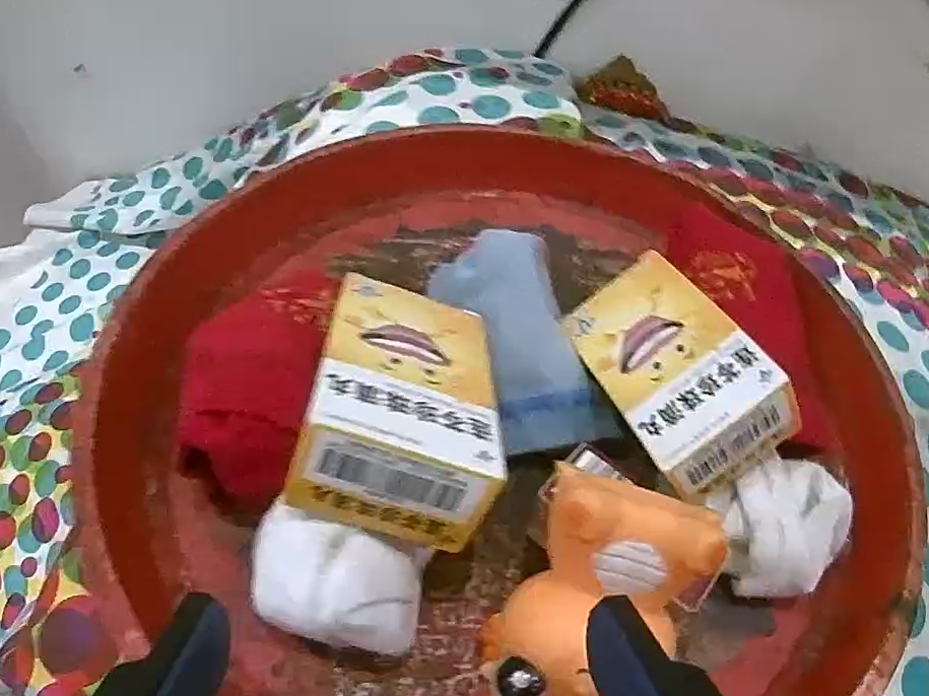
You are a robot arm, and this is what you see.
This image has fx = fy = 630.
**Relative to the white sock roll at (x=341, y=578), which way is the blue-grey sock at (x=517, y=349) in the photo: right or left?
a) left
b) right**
b

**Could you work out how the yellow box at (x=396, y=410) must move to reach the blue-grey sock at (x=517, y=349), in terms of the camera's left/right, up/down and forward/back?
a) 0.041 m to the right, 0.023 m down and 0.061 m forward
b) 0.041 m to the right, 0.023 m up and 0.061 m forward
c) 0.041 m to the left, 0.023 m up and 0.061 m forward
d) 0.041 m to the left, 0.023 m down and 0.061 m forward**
b

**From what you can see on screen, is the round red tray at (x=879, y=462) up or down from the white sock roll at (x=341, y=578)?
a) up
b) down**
a

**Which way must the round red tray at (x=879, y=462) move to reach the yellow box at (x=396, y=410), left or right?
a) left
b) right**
a

